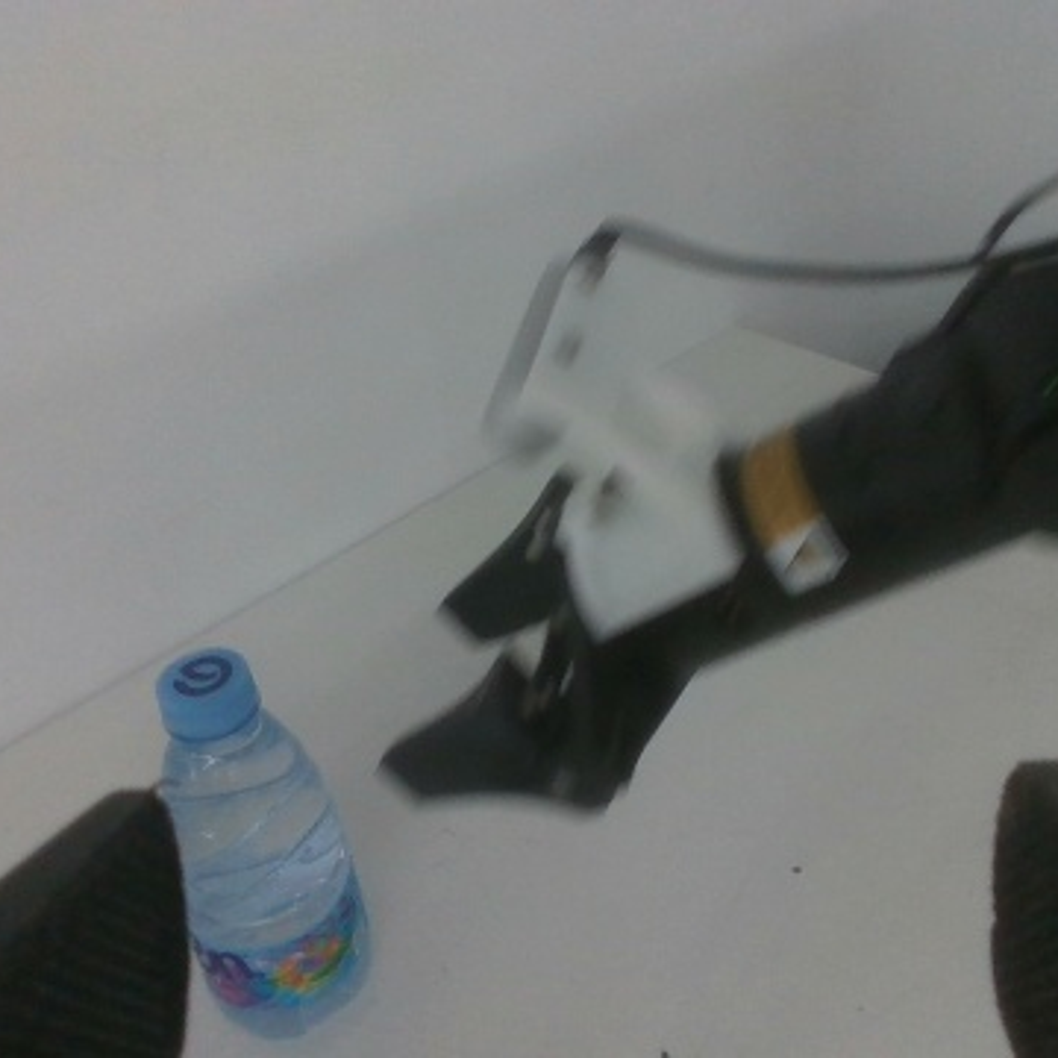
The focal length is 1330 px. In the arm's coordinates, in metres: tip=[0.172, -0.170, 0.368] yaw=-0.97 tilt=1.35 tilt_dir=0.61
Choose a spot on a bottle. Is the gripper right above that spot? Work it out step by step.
Bottle: at (263, 865)
Where the gripper would land: below the image
Offset right in the image ≈ -0.124 m
Offset up in the image ≈ 0.233 m
Image right, in the arm's axes = (cos(yaw), sin(yaw)) = (cos(-0.97), sin(-0.97)) = (0.565, -0.825)
Image up, in the arm's axes = (-sin(yaw), cos(yaw)) = (0.825, 0.565)
Move = offset right × image right + offset up × image up = -0.124 × (0.565, -0.825) + 0.233 × (0.825, 0.565) = (0.122, 0.234) m
Goal = tip + move = (0.172, -0.170) + (0.122, 0.234) = (0.294, 0.064) m
Distance to move = √(0.122² + 0.234²) = 0.264 m
Lined up (within 0.02 m)? 0.264 ≥ 0.02, so no
